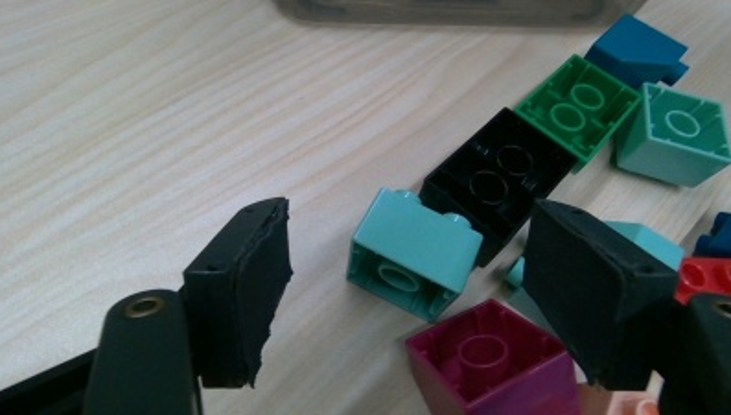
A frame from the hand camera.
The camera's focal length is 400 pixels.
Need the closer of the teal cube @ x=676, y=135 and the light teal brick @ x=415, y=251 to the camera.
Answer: the light teal brick
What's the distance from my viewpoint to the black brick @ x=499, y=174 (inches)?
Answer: 5.2 in
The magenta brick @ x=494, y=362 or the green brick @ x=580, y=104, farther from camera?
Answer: the green brick
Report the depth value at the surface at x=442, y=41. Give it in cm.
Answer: 19.6 cm
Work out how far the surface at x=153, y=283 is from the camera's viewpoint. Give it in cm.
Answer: 12.6 cm
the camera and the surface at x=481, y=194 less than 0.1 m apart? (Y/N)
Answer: N
